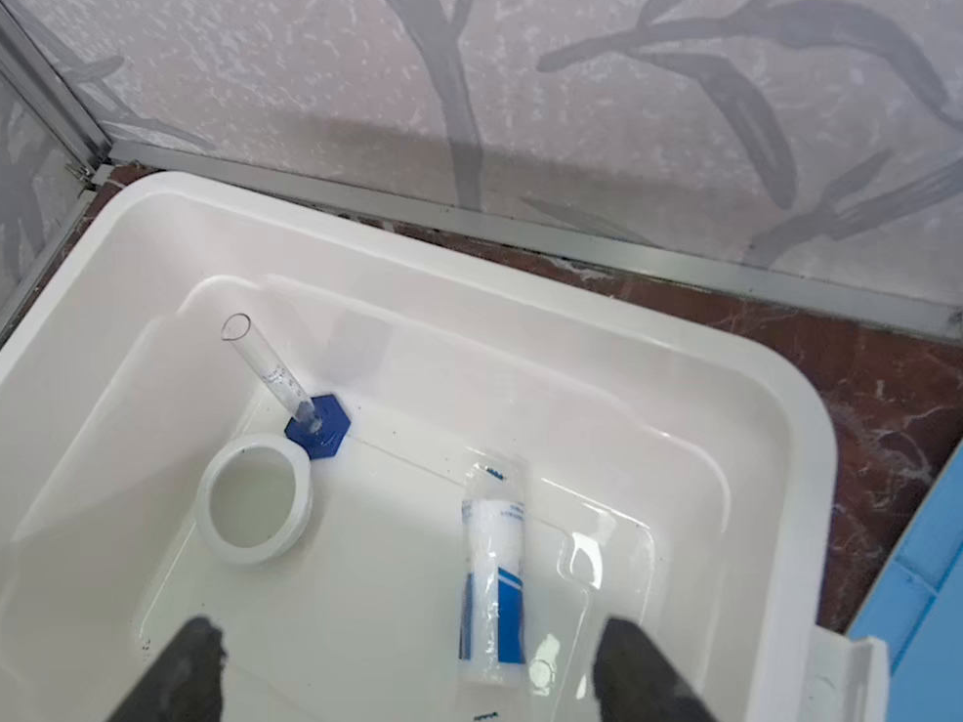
Q1. Which way, right or left in the camera's view, would the small white cup @ [254, 499] move if kicked on the side turned away from the white blue-labelled bottle @ [493, 585]?
A1. right

Q2. If the robot clears objects from left to right in the image, which does it pick first, the white blue-labelled bottle @ [493, 585] or the small white cup @ [254, 499]?
A2. the small white cup

